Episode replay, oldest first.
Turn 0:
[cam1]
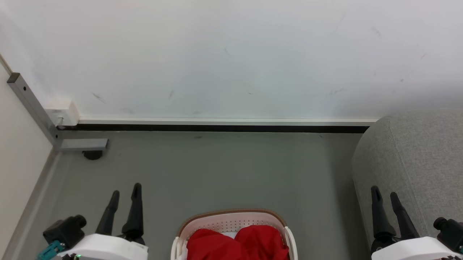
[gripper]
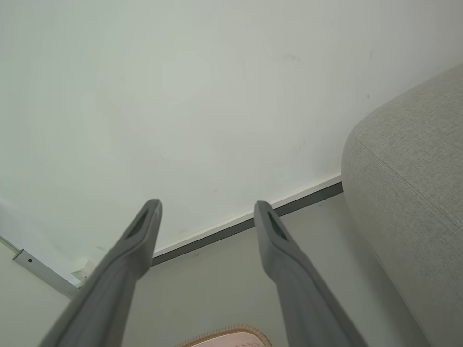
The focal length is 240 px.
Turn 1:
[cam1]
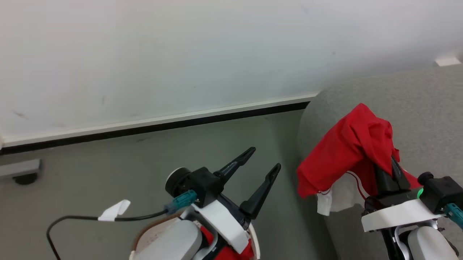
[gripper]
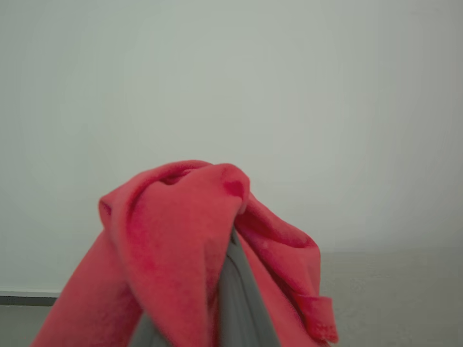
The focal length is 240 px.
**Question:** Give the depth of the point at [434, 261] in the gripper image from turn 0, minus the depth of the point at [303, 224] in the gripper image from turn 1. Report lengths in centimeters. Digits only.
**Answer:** -45.0

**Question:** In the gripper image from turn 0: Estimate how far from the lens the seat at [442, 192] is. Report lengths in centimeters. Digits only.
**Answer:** 23.7

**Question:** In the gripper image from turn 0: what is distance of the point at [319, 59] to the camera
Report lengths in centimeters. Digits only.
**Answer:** 54.4

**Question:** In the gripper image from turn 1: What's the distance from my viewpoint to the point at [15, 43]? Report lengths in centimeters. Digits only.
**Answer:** 50.7

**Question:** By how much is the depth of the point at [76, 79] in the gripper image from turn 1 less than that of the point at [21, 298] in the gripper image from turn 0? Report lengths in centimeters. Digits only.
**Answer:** 9.0

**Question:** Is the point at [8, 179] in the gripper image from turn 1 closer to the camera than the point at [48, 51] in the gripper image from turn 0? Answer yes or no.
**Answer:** no

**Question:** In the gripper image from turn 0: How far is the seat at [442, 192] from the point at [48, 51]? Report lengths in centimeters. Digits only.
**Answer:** 75.3

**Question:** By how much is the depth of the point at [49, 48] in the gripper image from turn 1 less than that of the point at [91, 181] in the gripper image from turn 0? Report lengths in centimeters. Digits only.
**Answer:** 16.5

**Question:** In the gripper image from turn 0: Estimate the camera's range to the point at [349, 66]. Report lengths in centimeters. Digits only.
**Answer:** 55.4

